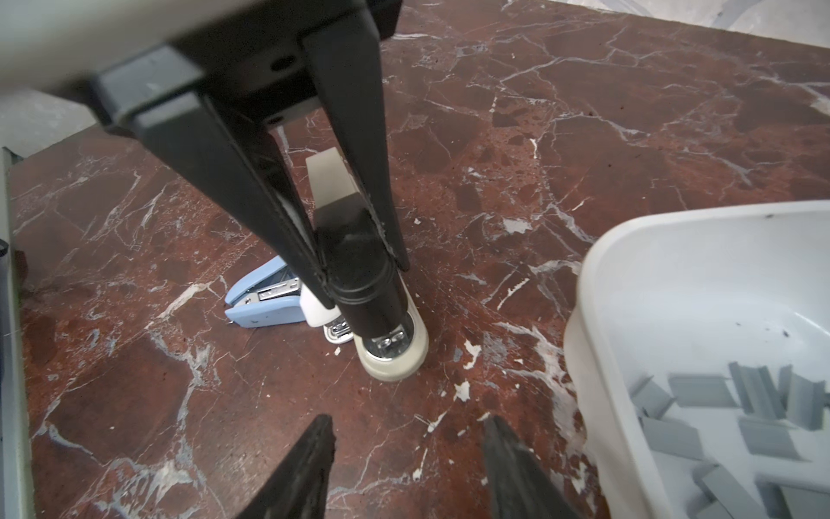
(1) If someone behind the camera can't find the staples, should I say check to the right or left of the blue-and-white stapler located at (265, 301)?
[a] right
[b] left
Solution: a
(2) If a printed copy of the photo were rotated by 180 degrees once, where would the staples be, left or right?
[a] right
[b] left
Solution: b
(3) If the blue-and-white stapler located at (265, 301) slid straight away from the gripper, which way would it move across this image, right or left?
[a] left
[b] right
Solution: a
